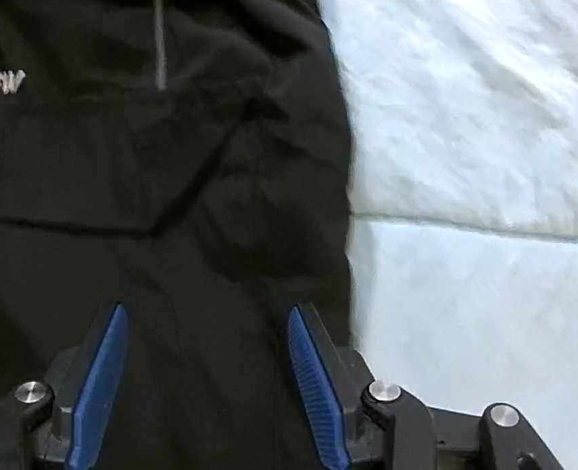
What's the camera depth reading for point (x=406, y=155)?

Approximately 191 mm.

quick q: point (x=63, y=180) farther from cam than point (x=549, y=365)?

No.

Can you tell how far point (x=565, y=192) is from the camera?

Roughly 194 mm from the viewpoint.

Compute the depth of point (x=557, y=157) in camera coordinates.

It's roughly 194 mm from the lens.

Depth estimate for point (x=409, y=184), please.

I'd estimate 191 mm.

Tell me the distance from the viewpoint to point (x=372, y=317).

It's roughly 193 mm from the lens.

